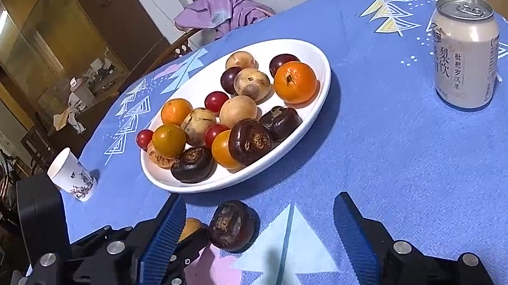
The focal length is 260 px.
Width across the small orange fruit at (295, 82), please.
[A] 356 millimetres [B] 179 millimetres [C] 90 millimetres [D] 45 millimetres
D
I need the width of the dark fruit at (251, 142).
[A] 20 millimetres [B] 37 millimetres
B
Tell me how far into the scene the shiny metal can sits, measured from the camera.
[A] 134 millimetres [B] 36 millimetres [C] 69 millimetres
A
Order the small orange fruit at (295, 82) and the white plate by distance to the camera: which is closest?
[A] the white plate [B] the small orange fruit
B
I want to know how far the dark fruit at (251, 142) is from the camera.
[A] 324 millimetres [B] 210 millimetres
B
